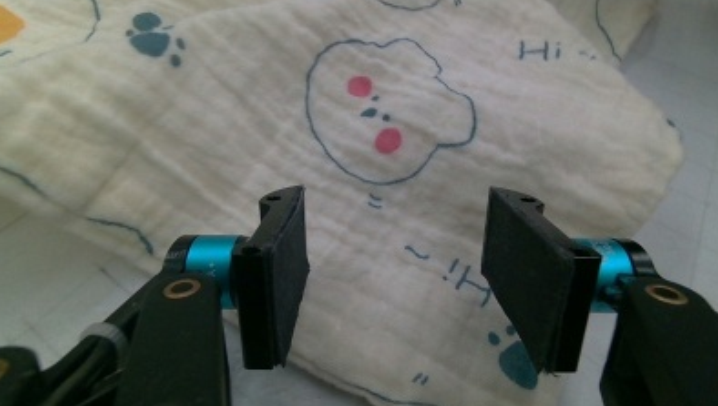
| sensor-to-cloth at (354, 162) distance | 13 cm |
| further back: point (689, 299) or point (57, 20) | point (57, 20) |
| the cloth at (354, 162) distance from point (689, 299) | 9 cm |
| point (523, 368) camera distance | 10 cm |
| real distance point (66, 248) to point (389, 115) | 11 cm |
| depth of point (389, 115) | 14 cm |
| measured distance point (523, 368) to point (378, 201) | 6 cm |
